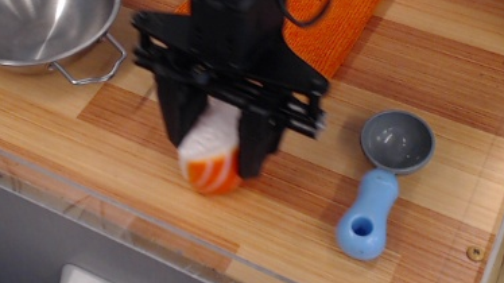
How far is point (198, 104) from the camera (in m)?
0.419
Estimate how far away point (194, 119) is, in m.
0.421
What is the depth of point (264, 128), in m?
0.372
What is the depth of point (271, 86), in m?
0.373
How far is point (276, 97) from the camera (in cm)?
37.0
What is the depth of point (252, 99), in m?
0.377
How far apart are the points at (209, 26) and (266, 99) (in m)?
0.043
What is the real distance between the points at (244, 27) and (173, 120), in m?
0.077
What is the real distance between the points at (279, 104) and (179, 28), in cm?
6.0
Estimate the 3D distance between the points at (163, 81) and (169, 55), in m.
0.013
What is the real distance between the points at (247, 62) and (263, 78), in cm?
1.2
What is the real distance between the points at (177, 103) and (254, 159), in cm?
4.6
